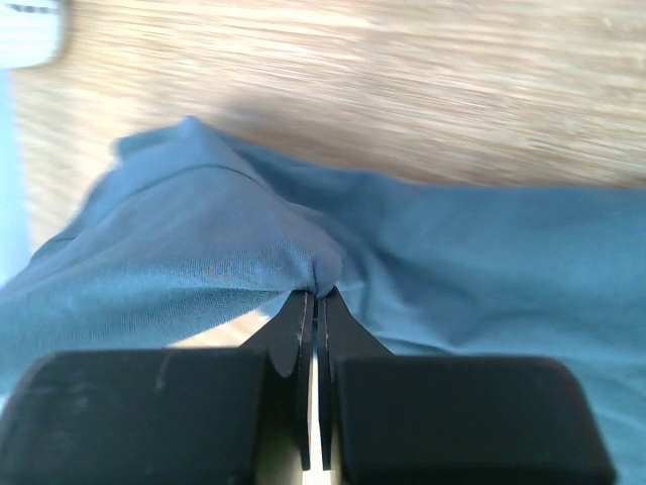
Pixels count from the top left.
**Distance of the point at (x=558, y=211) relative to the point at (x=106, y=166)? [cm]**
About 40 cm.

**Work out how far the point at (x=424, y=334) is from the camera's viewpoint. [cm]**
About 21 cm.

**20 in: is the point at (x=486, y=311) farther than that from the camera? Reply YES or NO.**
NO.

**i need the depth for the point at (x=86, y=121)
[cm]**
About 40 cm.

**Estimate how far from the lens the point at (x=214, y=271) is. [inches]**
About 6 in.

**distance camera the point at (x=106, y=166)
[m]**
About 0.40 m.

